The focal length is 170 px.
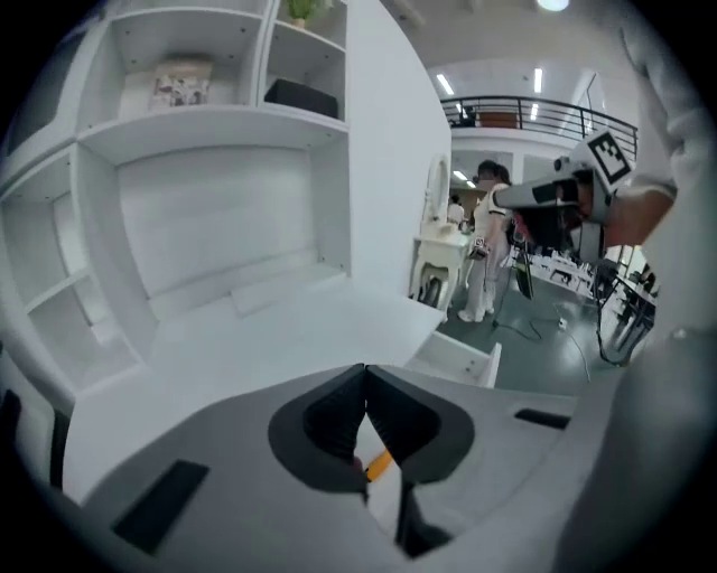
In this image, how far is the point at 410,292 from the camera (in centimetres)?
174.4

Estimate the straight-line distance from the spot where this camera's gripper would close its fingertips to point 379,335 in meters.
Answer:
0.288

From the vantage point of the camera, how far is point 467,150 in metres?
2.692

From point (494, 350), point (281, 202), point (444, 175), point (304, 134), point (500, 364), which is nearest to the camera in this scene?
point (494, 350)

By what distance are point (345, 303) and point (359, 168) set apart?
2.382 ft

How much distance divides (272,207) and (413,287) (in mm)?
1461

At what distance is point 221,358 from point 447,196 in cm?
238.0

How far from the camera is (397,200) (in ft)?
3.650

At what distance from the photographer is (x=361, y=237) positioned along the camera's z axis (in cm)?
97.9

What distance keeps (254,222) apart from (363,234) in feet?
1.988

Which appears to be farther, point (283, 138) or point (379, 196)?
point (379, 196)

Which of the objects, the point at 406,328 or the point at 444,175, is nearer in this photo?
the point at 406,328

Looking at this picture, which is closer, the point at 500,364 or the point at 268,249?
the point at 268,249

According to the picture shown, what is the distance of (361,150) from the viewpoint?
2.452 ft

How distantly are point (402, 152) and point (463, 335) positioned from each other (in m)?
1.661

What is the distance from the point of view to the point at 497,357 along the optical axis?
1.024 ft

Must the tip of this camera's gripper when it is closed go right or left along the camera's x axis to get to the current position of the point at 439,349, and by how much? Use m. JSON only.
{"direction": "right", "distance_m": 0.213}

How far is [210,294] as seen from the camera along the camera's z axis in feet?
1.525

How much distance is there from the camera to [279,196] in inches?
22.26

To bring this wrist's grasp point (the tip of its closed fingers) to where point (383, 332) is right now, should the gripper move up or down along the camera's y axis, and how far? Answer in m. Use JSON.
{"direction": "down", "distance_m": 0.063}

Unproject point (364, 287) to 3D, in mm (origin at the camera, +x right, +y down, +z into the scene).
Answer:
(12, 9, 590)

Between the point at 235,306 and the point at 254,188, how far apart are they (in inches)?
16.00

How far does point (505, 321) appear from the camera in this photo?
1.606 m

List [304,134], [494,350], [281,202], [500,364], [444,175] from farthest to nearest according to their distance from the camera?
[444,175] > [500,364] > [281,202] > [304,134] > [494,350]

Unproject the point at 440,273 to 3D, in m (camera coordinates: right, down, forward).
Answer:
(0.773, -0.106, 1.551)

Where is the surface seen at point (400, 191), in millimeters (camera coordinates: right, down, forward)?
(282, -665, 1107)

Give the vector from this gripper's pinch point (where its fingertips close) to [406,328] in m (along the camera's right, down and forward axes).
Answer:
(0.104, 0.057, 0.297)
